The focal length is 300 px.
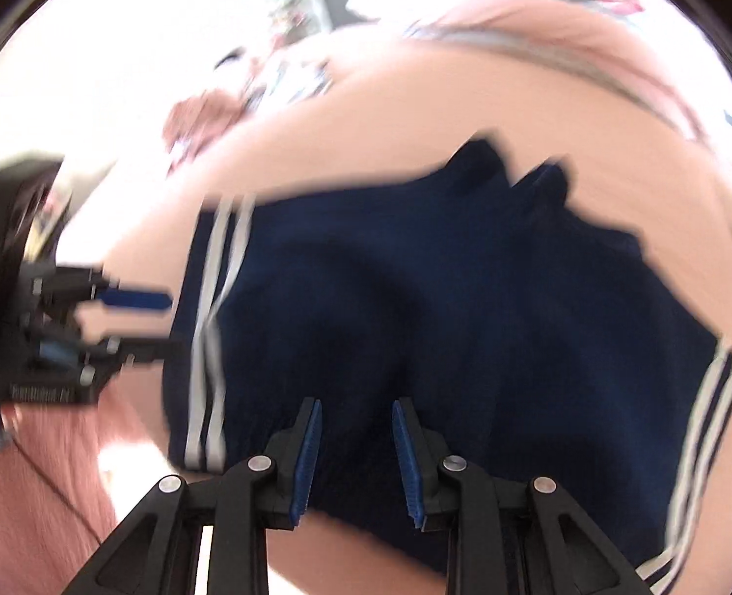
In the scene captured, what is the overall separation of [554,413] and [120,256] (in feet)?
1.509

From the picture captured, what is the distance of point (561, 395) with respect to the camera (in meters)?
0.125

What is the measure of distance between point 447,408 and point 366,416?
4.0cm

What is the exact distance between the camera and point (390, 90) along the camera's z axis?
36.6cm

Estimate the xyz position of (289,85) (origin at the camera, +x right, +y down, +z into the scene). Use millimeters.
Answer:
(-123, -363, 409)

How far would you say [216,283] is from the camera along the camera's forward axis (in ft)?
0.689

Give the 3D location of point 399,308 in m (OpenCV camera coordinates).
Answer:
(0.018, 0.006, 0.162)

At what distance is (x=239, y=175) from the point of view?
0.309 meters

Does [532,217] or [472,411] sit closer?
[472,411]

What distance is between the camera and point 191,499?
0.057 meters

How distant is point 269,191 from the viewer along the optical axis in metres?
0.271

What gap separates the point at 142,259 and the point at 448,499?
0.360 m

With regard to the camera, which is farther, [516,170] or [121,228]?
[121,228]

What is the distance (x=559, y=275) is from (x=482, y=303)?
0.062 meters

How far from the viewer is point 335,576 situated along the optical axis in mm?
99

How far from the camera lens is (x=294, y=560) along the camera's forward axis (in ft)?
0.346

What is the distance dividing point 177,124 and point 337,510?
1.689 feet

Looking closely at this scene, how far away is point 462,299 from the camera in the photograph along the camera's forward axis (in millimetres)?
161

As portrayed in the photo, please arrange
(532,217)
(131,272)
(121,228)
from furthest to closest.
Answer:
(121,228), (131,272), (532,217)

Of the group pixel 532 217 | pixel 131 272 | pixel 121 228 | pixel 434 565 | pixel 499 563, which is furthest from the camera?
pixel 121 228

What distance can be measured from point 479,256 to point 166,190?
42.2 cm

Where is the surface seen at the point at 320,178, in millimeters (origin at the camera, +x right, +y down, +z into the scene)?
(-40, -110, 263)
